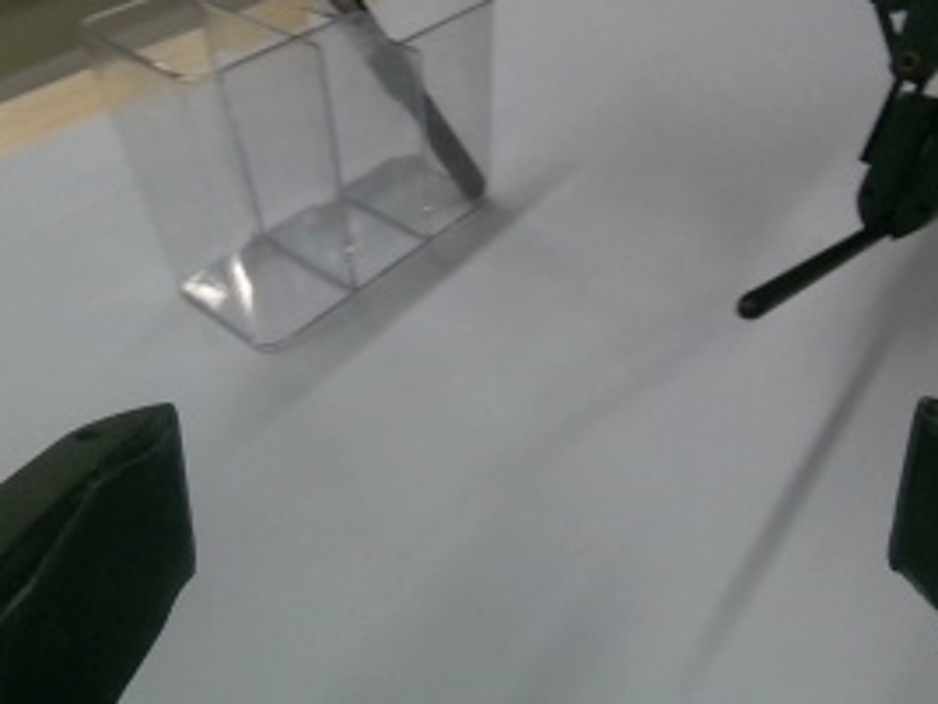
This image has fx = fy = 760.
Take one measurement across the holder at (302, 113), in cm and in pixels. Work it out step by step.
Actual size ≈ 13.0 cm
Edge pixels: (146, 196), (489, 73)
Size in pixels = √((489 − 146)² + (196 − 73)²) = 364 px
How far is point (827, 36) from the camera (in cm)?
43.7
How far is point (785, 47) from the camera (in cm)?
42.8
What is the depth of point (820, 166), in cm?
34.6
